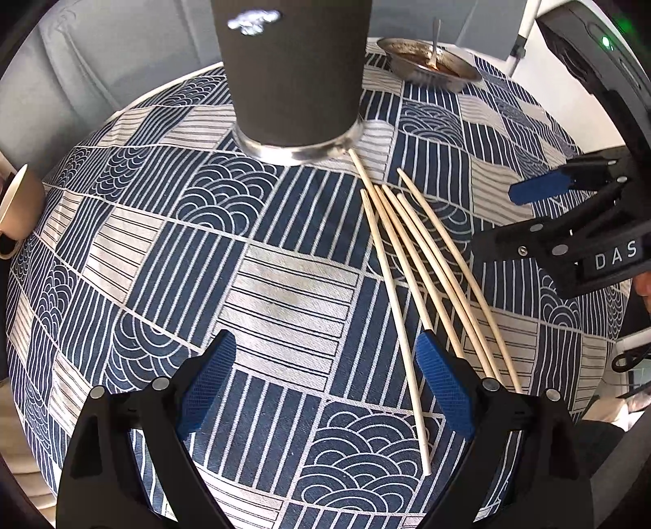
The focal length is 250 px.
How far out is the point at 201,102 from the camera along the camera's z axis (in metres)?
0.224

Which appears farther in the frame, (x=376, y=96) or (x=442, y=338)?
(x=376, y=96)

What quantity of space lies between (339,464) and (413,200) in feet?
0.610

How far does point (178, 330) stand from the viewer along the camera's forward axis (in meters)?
0.135

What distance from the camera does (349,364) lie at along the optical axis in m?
0.133

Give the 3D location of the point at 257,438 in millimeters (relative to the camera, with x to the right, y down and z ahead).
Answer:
(-40, 99, 114)

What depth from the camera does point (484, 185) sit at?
0.187 m

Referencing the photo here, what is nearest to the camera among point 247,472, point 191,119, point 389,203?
point 247,472

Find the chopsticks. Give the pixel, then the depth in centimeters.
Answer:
[418,260], 15.4 centimeters

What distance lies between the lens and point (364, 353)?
136 mm

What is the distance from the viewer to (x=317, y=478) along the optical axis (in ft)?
0.348

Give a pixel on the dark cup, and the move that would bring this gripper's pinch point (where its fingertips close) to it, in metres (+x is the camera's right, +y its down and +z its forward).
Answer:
(293, 73), offset (-0.020, -0.151, -0.014)

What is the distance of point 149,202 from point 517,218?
12.88 inches

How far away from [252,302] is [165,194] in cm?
12.7

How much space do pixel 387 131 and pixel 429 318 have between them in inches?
6.64

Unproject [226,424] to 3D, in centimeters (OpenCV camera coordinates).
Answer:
(-5.9, 9.3, 11.6)

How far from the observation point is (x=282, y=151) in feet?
0.591

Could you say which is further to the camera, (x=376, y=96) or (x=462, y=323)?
(x=376, y=96)

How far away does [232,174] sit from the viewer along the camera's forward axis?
7.13 inches
